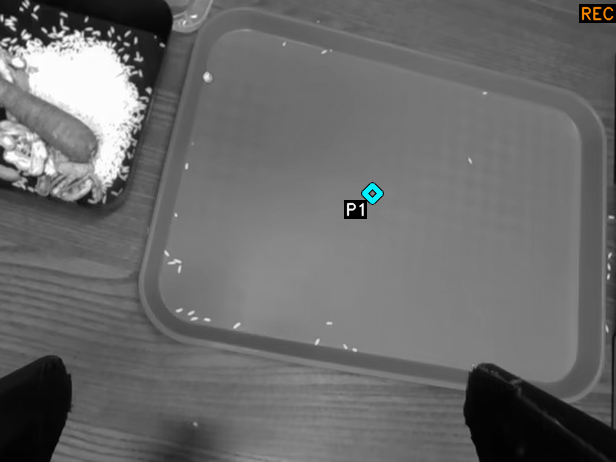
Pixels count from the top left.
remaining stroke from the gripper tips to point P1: 28.6 cm
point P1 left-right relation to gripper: right
